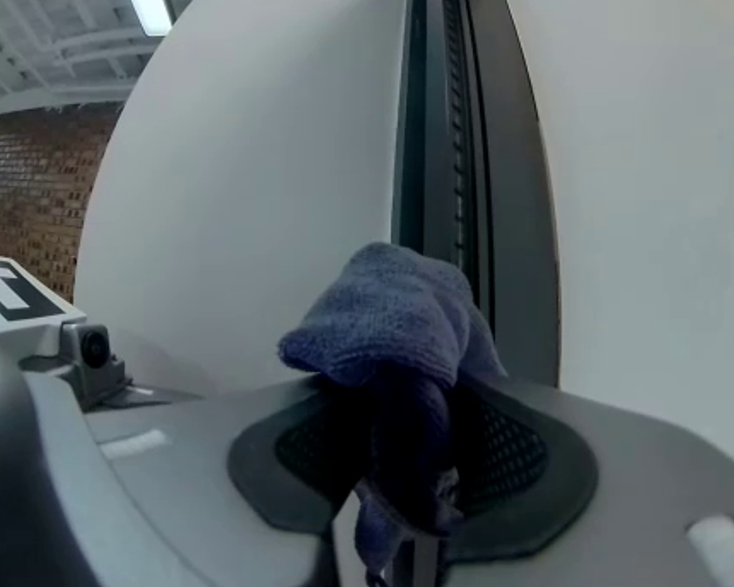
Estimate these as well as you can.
how much farther pixel (302, 265) is than pixel (600, 244) ... 102 mm
nearest to cam (pixel (209, 261)|pixel (640, 256)) ... pixel (640, 256)
pixel (335, 215) camera distance ... 213 mm
pixel (273, 86) camera range ... 197 mm
pixel (393, 238) observed depth ... 205 mm
Distance (pixel (393, 238), pixel (209, 261)) ... 150 mm
